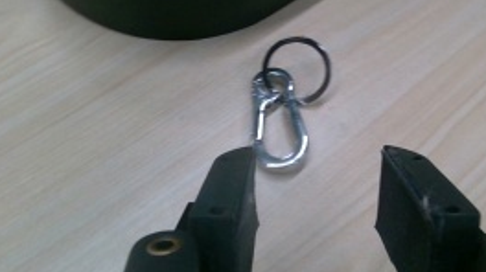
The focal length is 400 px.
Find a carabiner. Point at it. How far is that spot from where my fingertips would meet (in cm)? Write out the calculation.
Where the fingertips would meet: pixel (314, 181), depth ≈ 11.4 cm
Carabiner: pixel (267, 98), depth ≈ 17.6 cm
Forward = object depth - fingertip depth = 17.6 - 11.4 = 6.2 cm
Right of the fingertips ≈ -1.5 cm
Down from the fingertips ≈ -3.2 cm
Straight-line distance = sqrt(forward^2 + right^2 + down^2) = sqrt(6.2^2 + (-1.5)^2 + (-3.2)^2) = 7.1 cm
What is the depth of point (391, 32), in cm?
20.2
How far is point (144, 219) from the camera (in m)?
0.15
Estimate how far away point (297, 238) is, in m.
0.16
